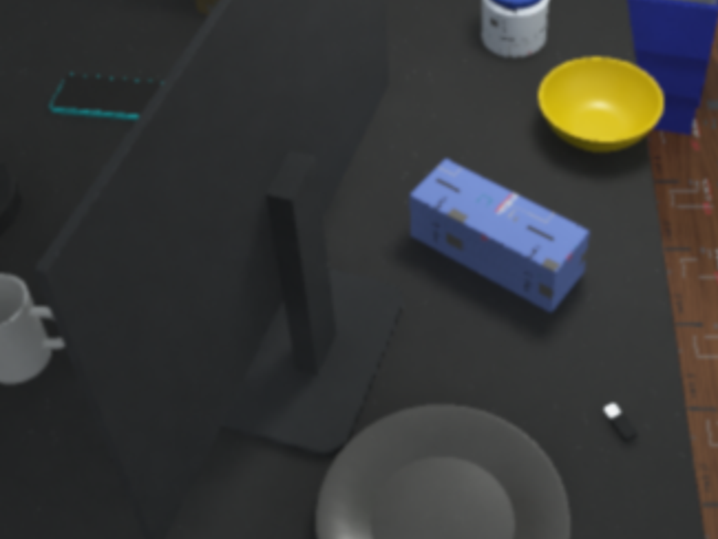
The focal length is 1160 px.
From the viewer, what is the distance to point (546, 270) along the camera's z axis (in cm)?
120.3

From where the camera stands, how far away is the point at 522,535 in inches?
42.78

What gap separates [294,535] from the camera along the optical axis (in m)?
1.11

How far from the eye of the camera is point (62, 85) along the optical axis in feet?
4.97

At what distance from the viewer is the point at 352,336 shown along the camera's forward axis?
123.3 cm

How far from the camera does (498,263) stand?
1252 millimetres

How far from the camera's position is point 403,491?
1125mm

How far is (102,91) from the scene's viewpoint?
150.2cm

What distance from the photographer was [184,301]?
892 millimetres

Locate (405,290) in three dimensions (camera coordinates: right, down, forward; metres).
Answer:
(0.052, 0.022, 1.280)
